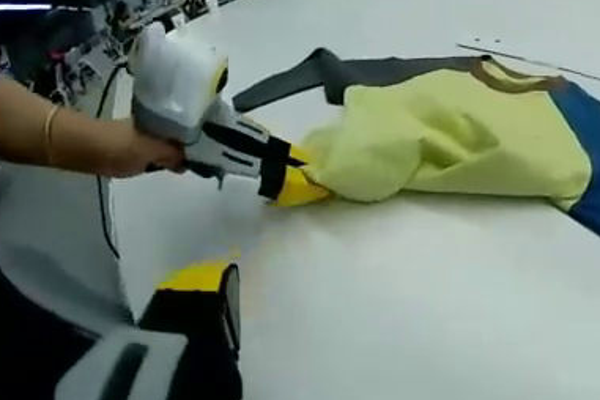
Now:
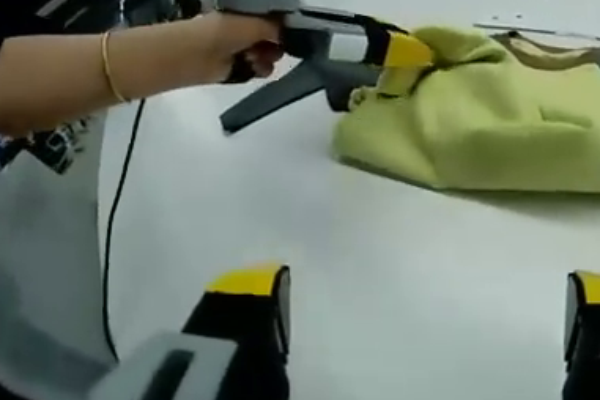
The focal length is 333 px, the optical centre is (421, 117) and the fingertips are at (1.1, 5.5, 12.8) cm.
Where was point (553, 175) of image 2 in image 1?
[477, 180]
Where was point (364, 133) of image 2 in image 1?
[328, 136]
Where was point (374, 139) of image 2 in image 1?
[334, 142]
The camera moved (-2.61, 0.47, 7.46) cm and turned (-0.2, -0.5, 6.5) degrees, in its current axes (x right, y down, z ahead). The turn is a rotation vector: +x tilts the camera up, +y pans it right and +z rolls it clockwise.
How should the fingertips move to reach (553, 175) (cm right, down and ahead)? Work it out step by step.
In image 1: (477, 180)
Lens distortion: too large to triangulate
Estimated depth ~ 17.7 cm
Right of the camera ~ 7.5 cm
Down from the camera ~ 3.3 cm
Offset = (right, down, depth) - fingertips = (7.5, 3.3, 17.7) - (1.1, 5.5, 12.8) = (6.4, -2.2, 4.9) cm
Between the fingers? no
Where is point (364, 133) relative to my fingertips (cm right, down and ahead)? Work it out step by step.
In image 1: (328, 136)
Lens distortion: too large to triangulate
Estimated depth ~ 26.4 cm
Right of the camera = (x - centre x) * depth / focal length = (364 - 421) * 26.4 / 333 = -4.5 cm
Down from the camera = (y - centre y) * depth / focal length = (133 - 117) * 26.4 / 333 = 1.3 cm
Offset = (right, down, depth) - fingertips = (-4.5, 1.3, 26.4) - (1.1, 5.5, 12.8) = (-5.6, -4.2, 13.6) cm
Between the fingers? no
